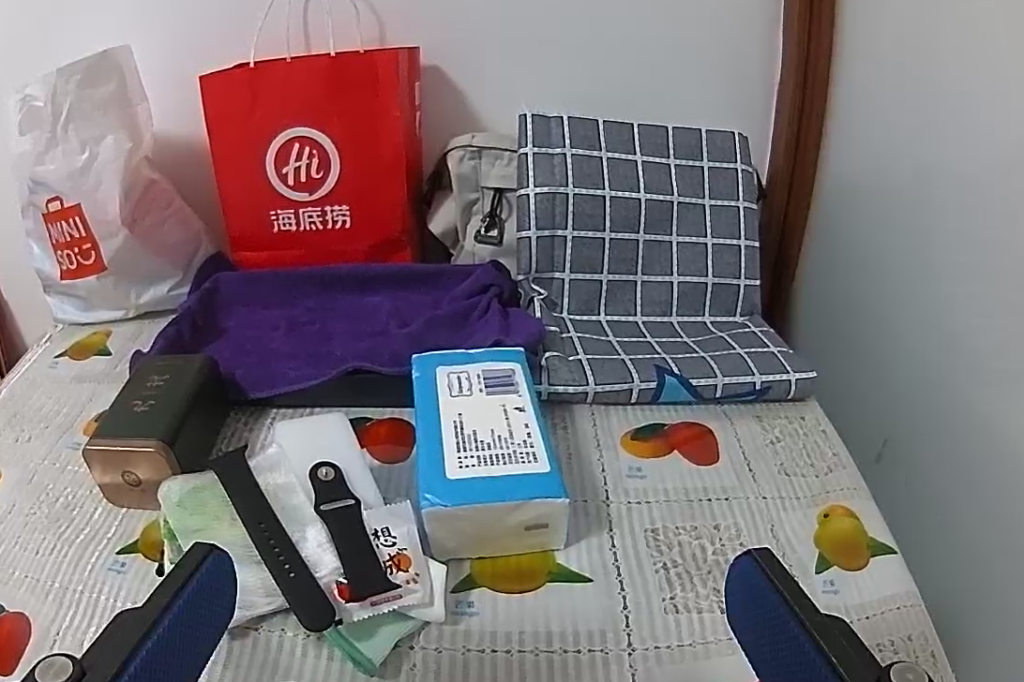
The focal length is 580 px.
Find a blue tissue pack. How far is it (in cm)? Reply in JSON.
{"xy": [493, 496], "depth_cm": 33.4}
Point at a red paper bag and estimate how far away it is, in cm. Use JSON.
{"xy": [316, 141], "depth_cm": 56.2}
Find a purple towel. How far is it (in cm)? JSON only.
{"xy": [279, 332], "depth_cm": 58.3}
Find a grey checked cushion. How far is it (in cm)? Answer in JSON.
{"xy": [639, 221], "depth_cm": 56.3}
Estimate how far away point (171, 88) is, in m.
0.612
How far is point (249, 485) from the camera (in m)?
0.332
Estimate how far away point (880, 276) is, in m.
0.535
